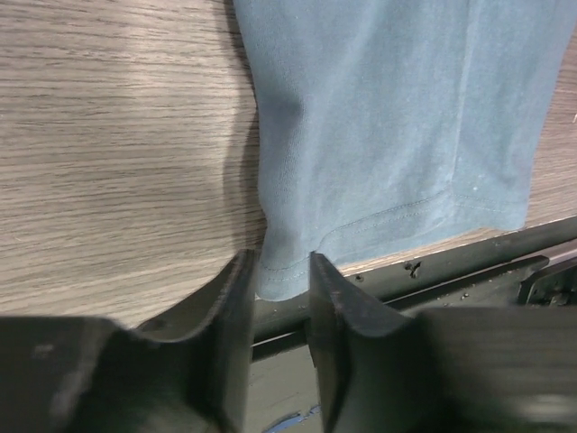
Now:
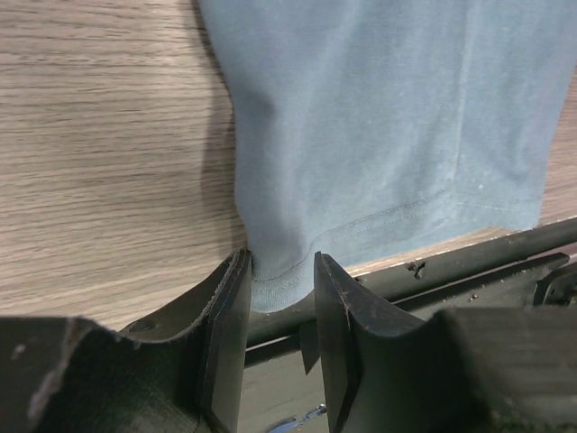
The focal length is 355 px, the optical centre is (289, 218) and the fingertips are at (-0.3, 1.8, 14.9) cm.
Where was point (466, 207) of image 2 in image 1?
[461, 207]
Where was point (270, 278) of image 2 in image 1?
[284, 267]
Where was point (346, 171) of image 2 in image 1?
[358, 170]
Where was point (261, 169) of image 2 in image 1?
[284, 164]
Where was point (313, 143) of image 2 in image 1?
[330, 143]
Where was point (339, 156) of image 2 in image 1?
[352, 155]
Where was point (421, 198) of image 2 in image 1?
[423, 197]
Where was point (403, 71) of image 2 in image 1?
[410, 79]
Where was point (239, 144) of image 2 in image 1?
[263, 141]
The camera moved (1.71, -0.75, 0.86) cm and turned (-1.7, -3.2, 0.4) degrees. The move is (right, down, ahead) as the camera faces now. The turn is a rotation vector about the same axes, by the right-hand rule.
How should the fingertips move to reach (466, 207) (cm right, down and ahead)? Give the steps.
In image 1: (461, 207)
Lens distortion: small
With the camera's turn undone = (461, 207) rotated by (1.7, 3.2, -0.4) degrees = (486, 195)
Shift in x = 486 - 466 = 20 px
Pixels from centre = 486 - 289 = 197 px
Depth = (focal length * move right - pixels from centre * move ahead) / shift = (355 * 1.71 - 197 * 0.86) / 20 = (607.05 - 169.42) / 20 = 437.63 / 20 = 21.9 cm
Right of the camera = (x - centre x) * depth / focal length = (466 - 289) * 21.9 / 355 = 10.9 cm
Down from the camera = (y - centre y) * depth / focal length = (207 - 218) * 21.9 / 355 = -0.7 cm
Offset = (right, down, depth) - fingertips = (10.9, -0.7, 21.9) - (-0.3, 1.8, 14.9) = (11.2, -2.5, 7.0) cm
Would closing now pinch that exact spot? no
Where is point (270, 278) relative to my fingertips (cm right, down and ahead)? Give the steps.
In image 1: (284, 267)
Lens distortion: small
With the camera's turn undone = (284, 267) rotated by (1.7, 3.2, -0.4) degrees = (304, 256)
Shift in x = 304 - 270 = 34 px
Pixels from centre = 304 - 289 = 15 px
Depth = (focal length * move right - pixels from centre * move ahead) / shift = (355 * 1.71 - 15 * 0.86) / 34 = (607.05 - 12.9) / 34 = 594.15 / 34 = 17.5 cm
Right of the camera = (x - centre x) * depth / focal length = (270 - 289) * 17.5 / 355 = -0.9 cm
Down from the camera = (y - centre y) * depth / focal length = (278 - 218) * 17.5 / 355 = 3.0 cm
Offset = (right, down, depth) - fingertips = (-0.9, 3.0, 17.5) - (-0.3, 1.8, 14.9) = (-0.6, 1.2, 2.6) cm
Would closing now pinch that exact spot? no
